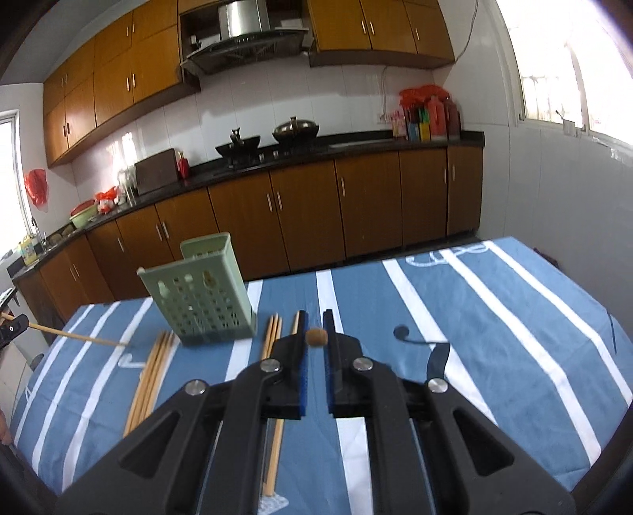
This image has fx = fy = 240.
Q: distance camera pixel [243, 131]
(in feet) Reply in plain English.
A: I'd estimate 5.4 ft.
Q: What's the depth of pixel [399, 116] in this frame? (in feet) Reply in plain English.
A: Pixel [399, 116] sits about 5.4 ft away.
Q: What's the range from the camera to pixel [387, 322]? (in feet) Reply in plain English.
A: About 1.1 ft.
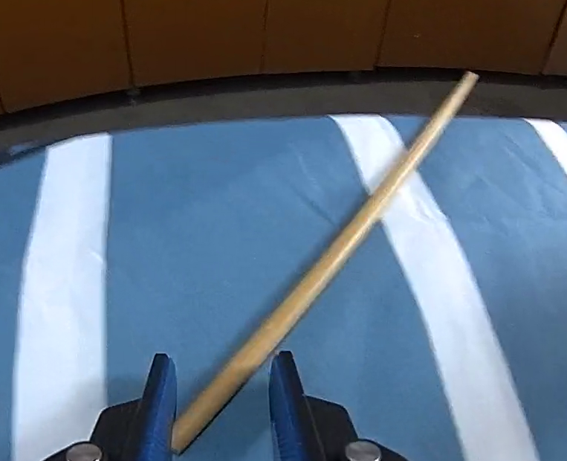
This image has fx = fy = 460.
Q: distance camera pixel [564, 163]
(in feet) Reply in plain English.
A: I'd estimate 0.8 ft.
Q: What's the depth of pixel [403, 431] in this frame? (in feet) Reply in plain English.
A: Pixel [403, 431] sits about 0.4 ft away.
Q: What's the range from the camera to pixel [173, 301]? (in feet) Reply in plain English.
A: About 0.5 ft.
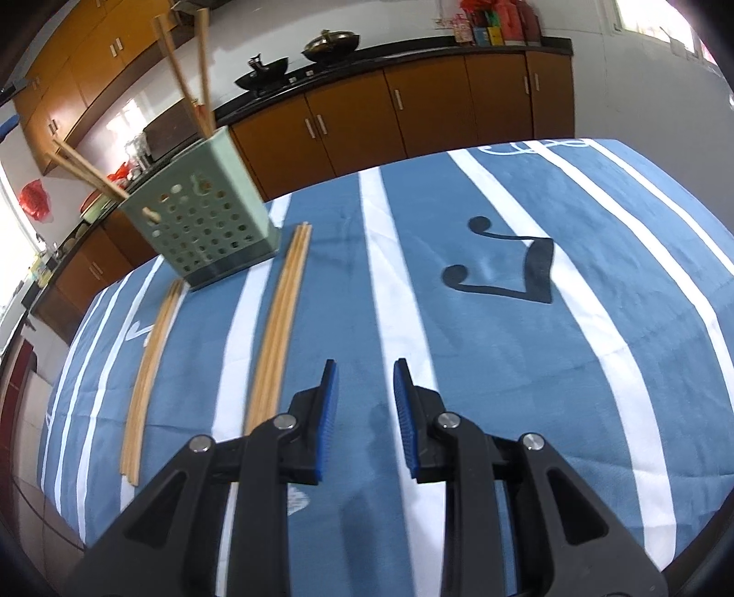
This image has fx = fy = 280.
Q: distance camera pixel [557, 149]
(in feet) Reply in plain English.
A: I'd estimate 1.0 ft.
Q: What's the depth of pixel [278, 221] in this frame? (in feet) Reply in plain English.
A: Pixel [278, 221] sits about 1.1 ft away.
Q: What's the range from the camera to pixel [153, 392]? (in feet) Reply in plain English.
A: About 0.7 ft.
